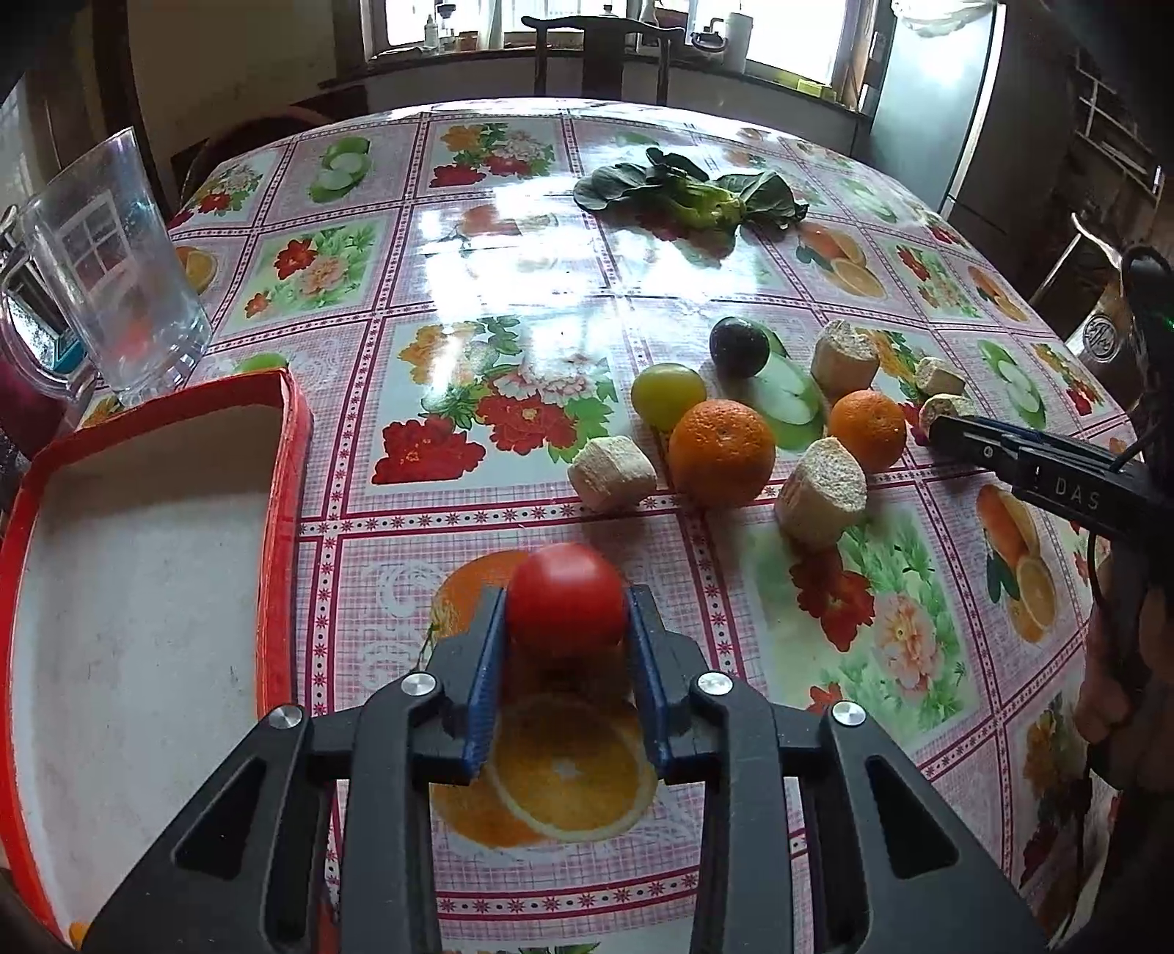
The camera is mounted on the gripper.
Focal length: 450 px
How far from the camera would you say the red tomato is (centimeters)? No need to be exact. Reply in plain English.
Somewhere near 11 cm.
What is the distance between the camera and the red-rimmed white tray (centimeters)? No need to be exact. Reply in plain English.
Around 13 cm.
How far is the red-rimmed white tray seen at column 202, row 534 from the red tomato seen at column 564, row 594 (centimeters)? No need to be exact. Reply in plain English.
Around 14 cm.
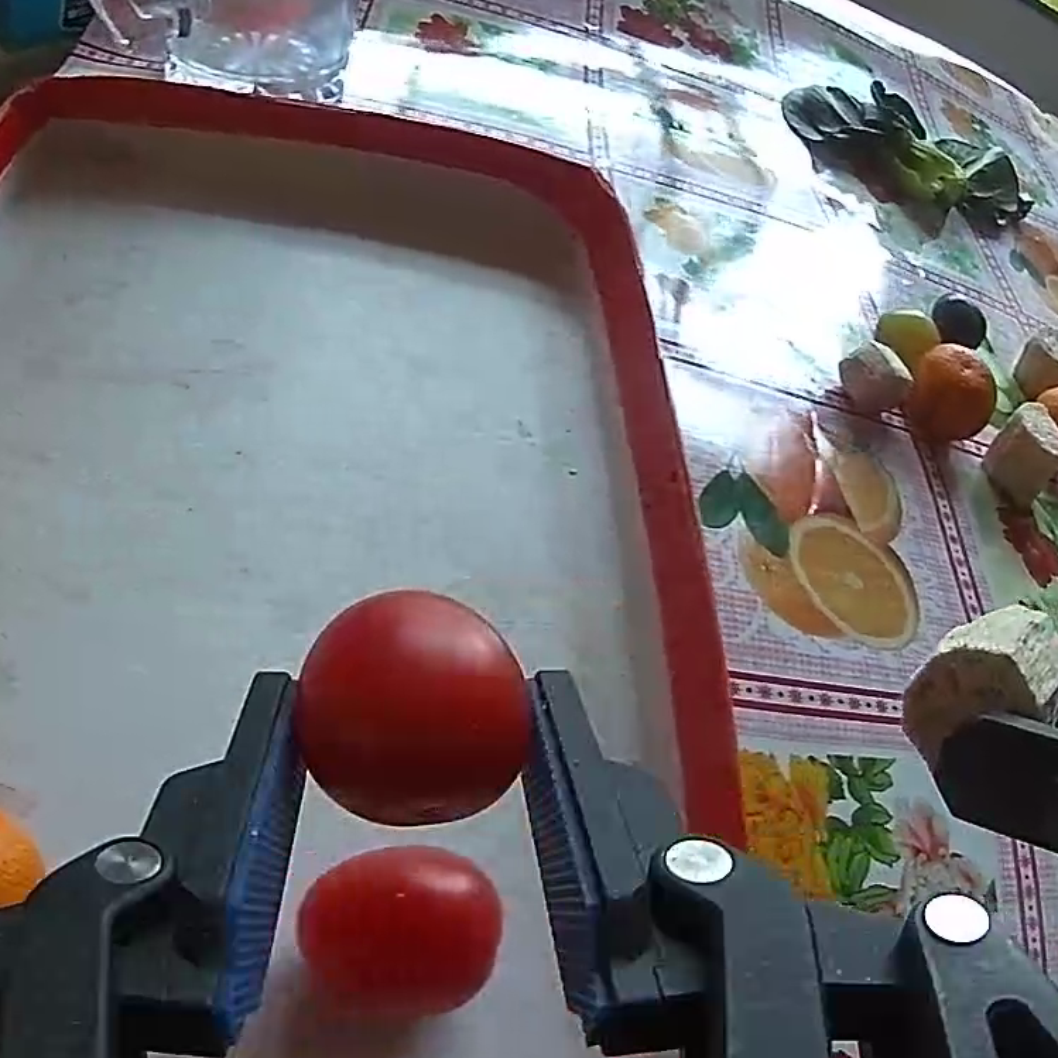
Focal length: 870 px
How far from the camera would you say the red-rimmed white tray is (centimeters)? No need to be exact. Reply in plain English.
Somewhere near 23 cm.
What is the distance between the camera and the red tomato seen at column 408, row 695 (centimeters)? No need to be exact. Reply in plain English.
Around 10 cm.
How far is the red-rimmed white tray seen at column 188, row 370 from the red tomato seen at column 408, row 695 (centimeters)? No need to be exact. Reply in plain English.
Around 15 cm.
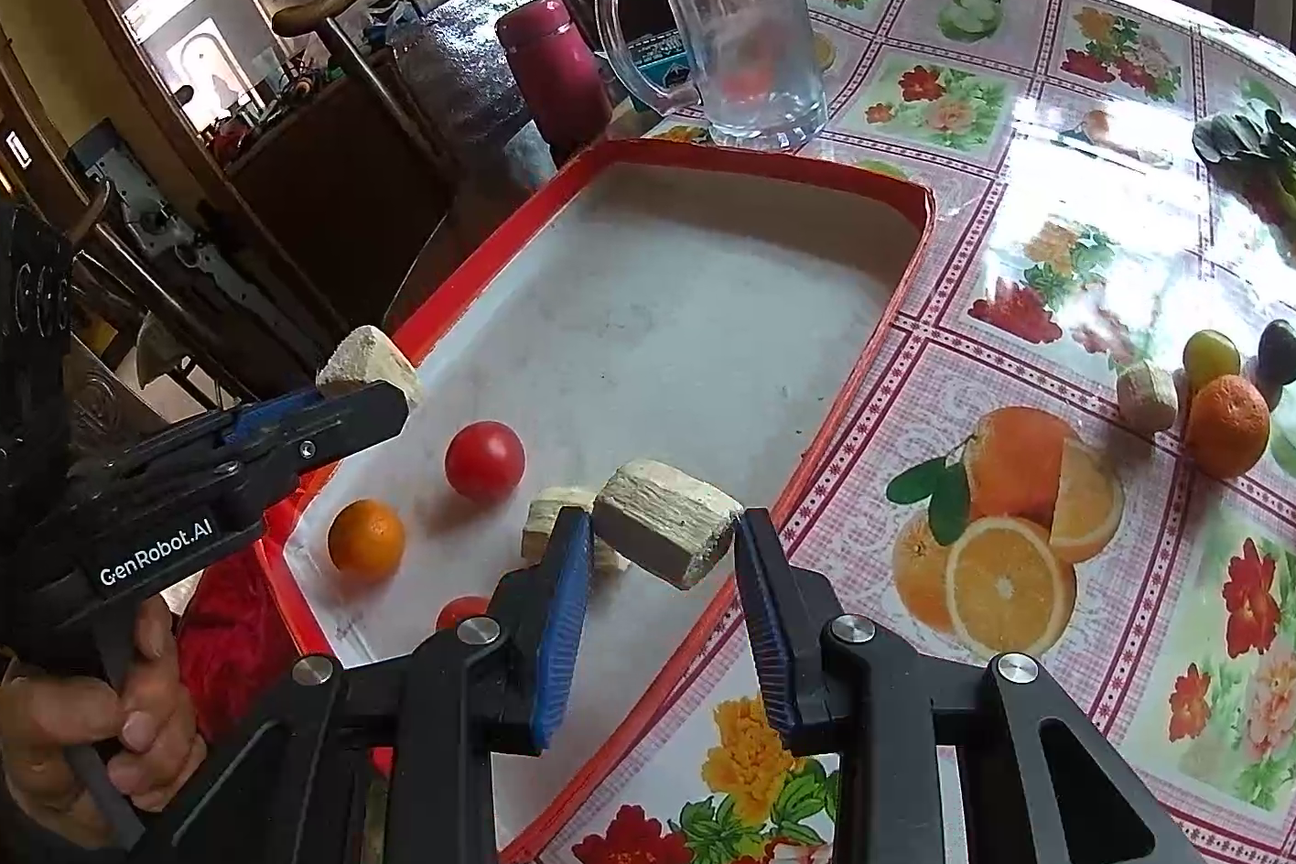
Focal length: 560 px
How far from the camera would you say the beige cut chunk seen at column 657, row 514 is (centimeters)? No need to be exact. Reply in plain English.
Somewhere near 11 cm.
What is the distance between the camera and the red tomato seen at column 485, row 452 (centimeters)? No need to be exact. Reply in plain English.
Around 20 cm.
How far is the red tomato seen at column 485, row 452 from the beige cut chunk seen at column 657, row 514 (centimeters)? No need to be exact. Reply in plain English.
Around 11 cm.
